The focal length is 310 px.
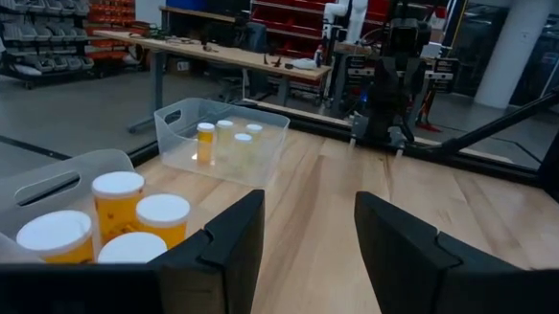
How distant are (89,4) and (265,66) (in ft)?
11.130

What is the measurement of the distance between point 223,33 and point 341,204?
10.550ft

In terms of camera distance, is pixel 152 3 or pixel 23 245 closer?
pixel 23 245

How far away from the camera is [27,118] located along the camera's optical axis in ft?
9.000

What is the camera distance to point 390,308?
78 mm

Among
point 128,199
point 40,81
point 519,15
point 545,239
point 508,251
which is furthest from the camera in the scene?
point 519,15

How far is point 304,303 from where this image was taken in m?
0.303

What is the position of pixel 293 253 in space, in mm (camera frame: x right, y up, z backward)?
(17, -112, -363)

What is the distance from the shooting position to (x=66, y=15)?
12.784ft

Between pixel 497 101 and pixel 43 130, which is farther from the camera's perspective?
pixel 497 101

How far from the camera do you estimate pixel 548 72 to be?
4401 millimetres

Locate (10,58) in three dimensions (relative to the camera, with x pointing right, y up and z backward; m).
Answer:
(-2.924, 1.068, -3.384)

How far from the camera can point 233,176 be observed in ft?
1.588

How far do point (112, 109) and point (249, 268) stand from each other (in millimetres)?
3689

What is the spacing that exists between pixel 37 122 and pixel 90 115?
43.5 centimetres

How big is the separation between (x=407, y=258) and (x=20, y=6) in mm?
4649

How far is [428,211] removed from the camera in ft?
1.615

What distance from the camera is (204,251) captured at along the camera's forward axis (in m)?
0.065

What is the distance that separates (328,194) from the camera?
0.494 m

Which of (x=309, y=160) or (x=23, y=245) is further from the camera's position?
(x=309, y=160)

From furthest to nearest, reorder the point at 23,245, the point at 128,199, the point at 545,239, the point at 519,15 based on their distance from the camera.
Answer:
the point at 519,15, the point at 545,239, the point at 128,199, the point at 23,245

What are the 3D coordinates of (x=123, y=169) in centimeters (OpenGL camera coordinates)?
(-17.5, -1.4, -35.0)

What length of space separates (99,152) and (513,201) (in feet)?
2.265
